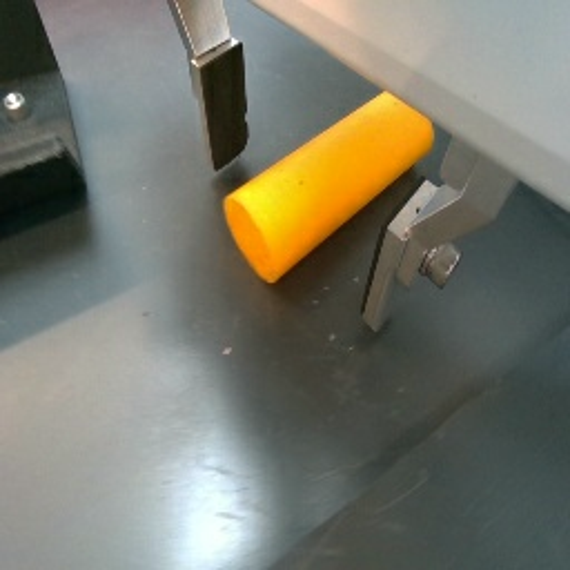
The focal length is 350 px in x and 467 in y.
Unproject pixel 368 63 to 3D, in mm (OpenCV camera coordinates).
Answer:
(19, -35, 73)

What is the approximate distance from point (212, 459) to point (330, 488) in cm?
3.8

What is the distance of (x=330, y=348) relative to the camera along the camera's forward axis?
131 mm

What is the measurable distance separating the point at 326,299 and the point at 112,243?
0.09m

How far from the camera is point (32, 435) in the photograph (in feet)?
0.37

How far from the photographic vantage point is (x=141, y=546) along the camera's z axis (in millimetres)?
100

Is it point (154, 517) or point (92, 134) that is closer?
point (154, 517)

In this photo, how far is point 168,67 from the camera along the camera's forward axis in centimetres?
21.1

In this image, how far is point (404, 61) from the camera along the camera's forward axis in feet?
0.22

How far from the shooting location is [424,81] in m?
0.07

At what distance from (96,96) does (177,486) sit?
0.562 ft

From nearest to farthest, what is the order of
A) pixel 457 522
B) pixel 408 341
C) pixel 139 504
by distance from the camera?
pixel 457 522 → pixel 139 504 → pixel 408 341

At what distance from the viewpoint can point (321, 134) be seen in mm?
154

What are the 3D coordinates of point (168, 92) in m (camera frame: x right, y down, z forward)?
(-0.064, -0.084, 0.200)

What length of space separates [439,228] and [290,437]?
6.7cm

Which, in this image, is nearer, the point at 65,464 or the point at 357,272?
the point at 65,464

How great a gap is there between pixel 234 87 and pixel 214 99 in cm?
1.2

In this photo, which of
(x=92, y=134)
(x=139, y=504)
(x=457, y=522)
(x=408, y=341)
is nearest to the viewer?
(x=457, y=522)

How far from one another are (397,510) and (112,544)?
81 millimetres

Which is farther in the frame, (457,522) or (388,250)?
(388,250)

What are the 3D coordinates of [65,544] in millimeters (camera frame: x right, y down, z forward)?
(-62, 56, 100)

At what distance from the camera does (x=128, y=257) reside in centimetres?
14.6

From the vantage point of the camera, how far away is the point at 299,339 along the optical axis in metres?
0.13
